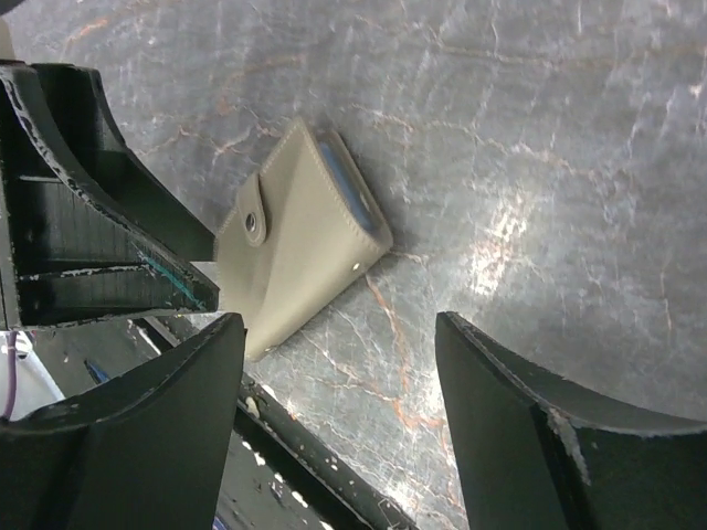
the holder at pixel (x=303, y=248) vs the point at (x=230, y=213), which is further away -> point at (x=230, y=213)
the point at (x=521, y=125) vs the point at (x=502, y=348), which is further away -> point at (x=521, y=125)
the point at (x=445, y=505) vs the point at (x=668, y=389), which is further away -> point at (x=445, y=505)
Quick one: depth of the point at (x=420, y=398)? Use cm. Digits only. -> 20.4
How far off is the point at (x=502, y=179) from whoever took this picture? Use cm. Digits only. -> 18.4
